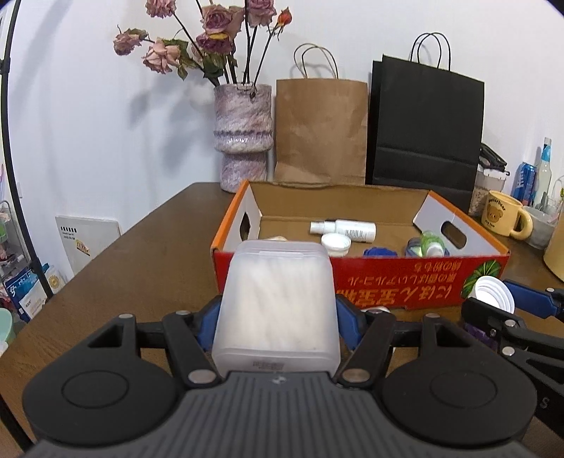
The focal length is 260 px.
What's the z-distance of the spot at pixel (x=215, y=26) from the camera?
about 33.7 cm
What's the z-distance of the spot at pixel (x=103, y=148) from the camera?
about 69.1 cm
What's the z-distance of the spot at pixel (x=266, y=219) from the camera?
about 44.5 cm
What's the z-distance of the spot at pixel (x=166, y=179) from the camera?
about 71.4 cm
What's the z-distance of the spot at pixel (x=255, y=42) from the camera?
about 51.3 cm
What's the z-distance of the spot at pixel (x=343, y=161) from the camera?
about 54.9 cm
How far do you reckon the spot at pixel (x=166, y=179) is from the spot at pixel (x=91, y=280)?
about 50.1 cm
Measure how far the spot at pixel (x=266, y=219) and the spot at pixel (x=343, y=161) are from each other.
about 23.4 cm
